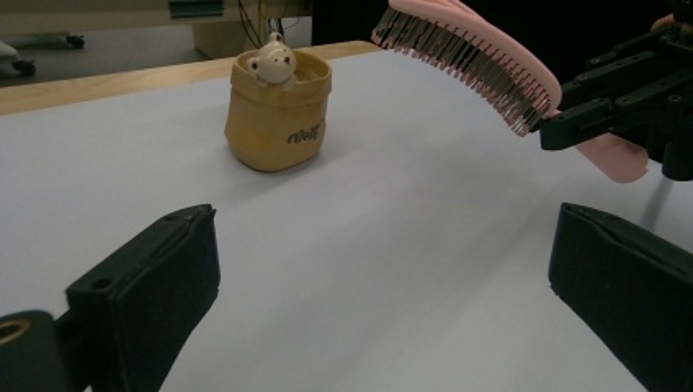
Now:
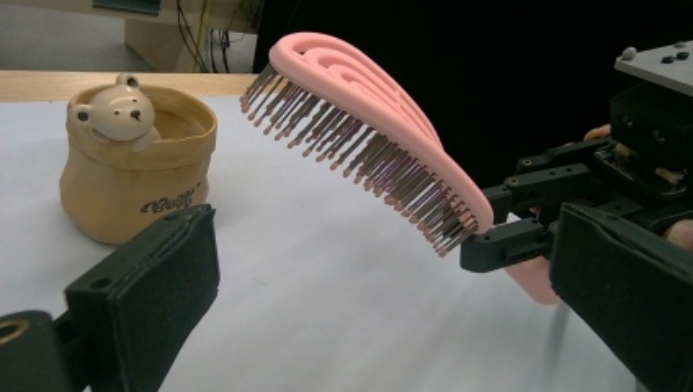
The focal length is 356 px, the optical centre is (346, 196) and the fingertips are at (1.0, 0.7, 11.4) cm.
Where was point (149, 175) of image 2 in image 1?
[293, 111]
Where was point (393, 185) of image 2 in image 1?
[483, 75]
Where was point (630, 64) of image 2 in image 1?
out of view
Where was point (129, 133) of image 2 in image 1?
[282, 76]
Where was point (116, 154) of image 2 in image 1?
[272, 95]
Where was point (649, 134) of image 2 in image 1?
out of view
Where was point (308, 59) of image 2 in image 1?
out of view
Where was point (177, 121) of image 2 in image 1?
[299, 75]
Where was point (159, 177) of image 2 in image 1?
[299, 112]
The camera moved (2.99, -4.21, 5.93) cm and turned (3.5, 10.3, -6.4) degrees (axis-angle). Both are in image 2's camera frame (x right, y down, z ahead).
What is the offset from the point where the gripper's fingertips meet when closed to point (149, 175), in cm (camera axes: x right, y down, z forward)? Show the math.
In image 1: (293, 111)
Lens distortion: small
With the camera's turn undone = (293, 111) rotated by (-3.5, -10.3, 6.4) degrees = (235, 122)
Shift in x = 235 - 149 = 86 px
Pixels from centre = 235 - 346 = -111 px
Depth = (focal length * move right - pixels from centre * move ahead) / shift = (356 * 2.99 - (-111) * 5.93) / 86 = (1064.44 - (-658.23)) / 86 = 1722.67 / 86 = 20.0 cm
Right of the camera = (x - centre x) * depth / focal length = (149 - 346) * 20.0 / 356 = -11.1 cm
Down from the camera = (y - centre y) * depth / focal length = (175 - 196) * 20.0 / 356 = -1.2 cm
Offset = (right, down, depth) - fingertips = (-11.1, -1.2, 20.0) - (1.0, 0.7, 11.4) = (-12.1, -1.9, 8.6) cm
Would the fingertips close on that exact spot? no
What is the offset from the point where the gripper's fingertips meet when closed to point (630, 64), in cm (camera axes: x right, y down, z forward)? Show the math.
In image 1: out of view, so can't triangulate
Depth by eye ≈ 17.5 cm
Right of the camera ≈ 14.1 cm
Down from the camera ≈ -6.6 cm
Offset = (right, down, depth) - fingertips = (14.1, -6.6, 17.5) - (1.0, 0.7, 11.4) = (13.1, -7.3, 6.1) cm
Would the fingertips close on that exact spot? no
